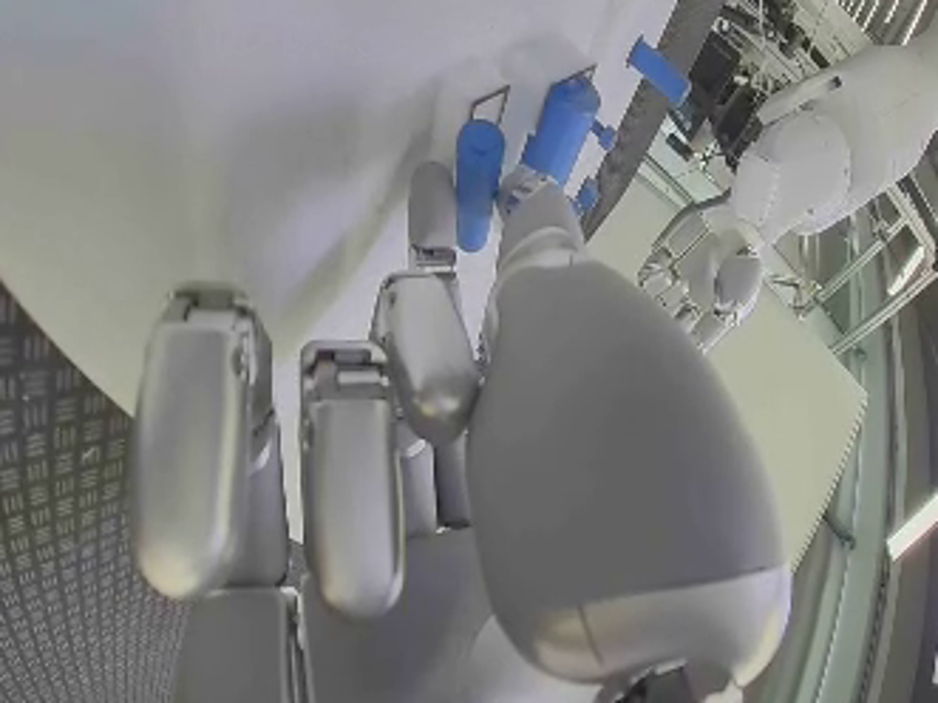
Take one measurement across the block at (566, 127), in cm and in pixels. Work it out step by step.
Physical size ≈ 1.9 cm
Edges: (540, 117), (588, 136)
Size in pixels = √((588 - 540)² + (136 - 117)²) = 52 px
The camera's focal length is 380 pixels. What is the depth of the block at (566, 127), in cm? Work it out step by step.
Depth = focal length × physical size / size in pixels = 380 × 1.9 / 52 = 13.9 cm
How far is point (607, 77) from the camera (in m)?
0.224
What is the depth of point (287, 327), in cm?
11.4
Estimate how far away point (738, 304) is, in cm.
31.8
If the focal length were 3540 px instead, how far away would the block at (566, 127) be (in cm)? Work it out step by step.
Depth = focal length × physical size / size in pixels = 3540 × 1.9 / 52 = 129.3 cm
